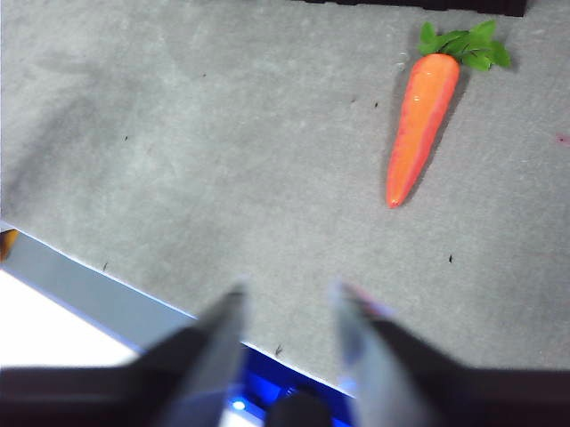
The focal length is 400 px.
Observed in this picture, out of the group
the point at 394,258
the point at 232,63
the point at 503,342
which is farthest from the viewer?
the point at 232,63

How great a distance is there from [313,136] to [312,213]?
0.082 m

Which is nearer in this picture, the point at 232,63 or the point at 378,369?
the point at 378,369

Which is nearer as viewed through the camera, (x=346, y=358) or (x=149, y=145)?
(x=346, y=358)

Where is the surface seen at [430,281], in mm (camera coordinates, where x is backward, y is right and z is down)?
(-326, 112, 56)

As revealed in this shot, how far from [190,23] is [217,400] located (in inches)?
20.69

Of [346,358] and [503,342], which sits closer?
[346,358]

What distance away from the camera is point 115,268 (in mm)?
429

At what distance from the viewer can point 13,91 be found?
1.969ft

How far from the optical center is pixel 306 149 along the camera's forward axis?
15.87 inches

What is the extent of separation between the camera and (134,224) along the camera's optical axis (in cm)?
44.1

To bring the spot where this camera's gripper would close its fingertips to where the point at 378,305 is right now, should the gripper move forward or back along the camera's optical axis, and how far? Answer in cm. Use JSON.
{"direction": "forward", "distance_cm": 19.9}

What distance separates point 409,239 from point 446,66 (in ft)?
0.496

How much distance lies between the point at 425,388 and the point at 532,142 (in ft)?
1.088

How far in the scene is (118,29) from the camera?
1.860 ft

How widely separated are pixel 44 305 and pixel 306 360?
31.6cm

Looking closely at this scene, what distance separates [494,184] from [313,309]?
0.184 meters

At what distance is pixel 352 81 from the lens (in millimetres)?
413

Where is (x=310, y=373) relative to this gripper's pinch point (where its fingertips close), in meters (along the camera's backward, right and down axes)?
(-0.199, 0.015, 0.107)

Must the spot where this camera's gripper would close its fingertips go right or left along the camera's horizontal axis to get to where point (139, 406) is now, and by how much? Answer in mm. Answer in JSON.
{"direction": "left", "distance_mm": 21}

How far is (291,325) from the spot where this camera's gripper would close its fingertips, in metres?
0.229

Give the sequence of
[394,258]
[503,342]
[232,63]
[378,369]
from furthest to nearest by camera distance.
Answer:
[232,63], [394,258], [503,342], [378,369]

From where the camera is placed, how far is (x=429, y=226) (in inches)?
13.41

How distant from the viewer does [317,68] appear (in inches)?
17.01

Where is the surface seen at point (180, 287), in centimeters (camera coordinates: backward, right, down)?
(-39.8, -11.1, 7.5)

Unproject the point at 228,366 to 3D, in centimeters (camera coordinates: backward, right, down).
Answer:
(-10.7, -1.7, 4.1)

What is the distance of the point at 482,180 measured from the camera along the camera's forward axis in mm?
339
